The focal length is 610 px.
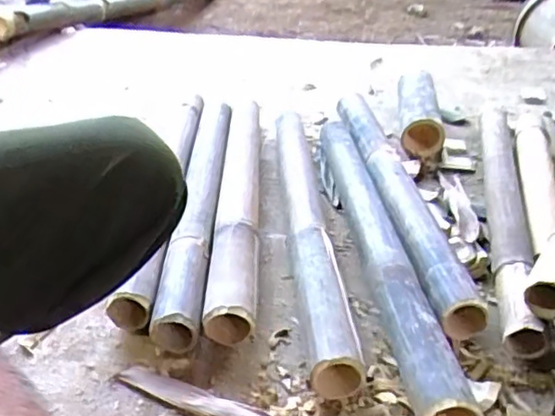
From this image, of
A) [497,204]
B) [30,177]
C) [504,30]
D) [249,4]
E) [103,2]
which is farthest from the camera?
[249,4]

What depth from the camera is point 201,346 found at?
0.67 metres

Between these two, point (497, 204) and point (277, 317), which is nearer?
point (277, 317)

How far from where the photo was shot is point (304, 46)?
1588 millimetres

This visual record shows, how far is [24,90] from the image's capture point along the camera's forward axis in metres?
1.53

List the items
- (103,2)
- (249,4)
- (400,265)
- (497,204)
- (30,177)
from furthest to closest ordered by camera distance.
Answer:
(249,4)
(103,2)
(497,204)
(400,265)
(30,177)

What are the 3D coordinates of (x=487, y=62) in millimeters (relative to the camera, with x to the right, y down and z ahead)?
(482, -335, 1451)

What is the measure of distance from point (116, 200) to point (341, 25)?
1.98 meters

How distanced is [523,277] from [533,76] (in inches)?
33.42

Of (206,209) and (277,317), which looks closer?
(277,317)

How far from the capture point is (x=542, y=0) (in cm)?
178.4

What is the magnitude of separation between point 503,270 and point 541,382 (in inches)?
5.23

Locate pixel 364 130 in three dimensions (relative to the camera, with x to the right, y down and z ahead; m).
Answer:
(0.144, -0.129, 1.038)

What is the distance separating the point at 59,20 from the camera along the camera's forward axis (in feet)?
5.69

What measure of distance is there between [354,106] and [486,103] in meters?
0.24

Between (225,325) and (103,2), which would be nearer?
(225,325)

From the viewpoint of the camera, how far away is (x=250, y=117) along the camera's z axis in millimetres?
1099

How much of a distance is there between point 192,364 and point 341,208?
0.36m

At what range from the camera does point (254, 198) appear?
0.87m

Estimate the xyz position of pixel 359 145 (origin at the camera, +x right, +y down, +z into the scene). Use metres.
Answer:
(0.134, -0.102, 1.007)

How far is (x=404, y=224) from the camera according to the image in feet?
2.54

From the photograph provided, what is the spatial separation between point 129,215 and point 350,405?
0.32 meters

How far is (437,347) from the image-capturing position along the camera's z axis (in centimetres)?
59.0
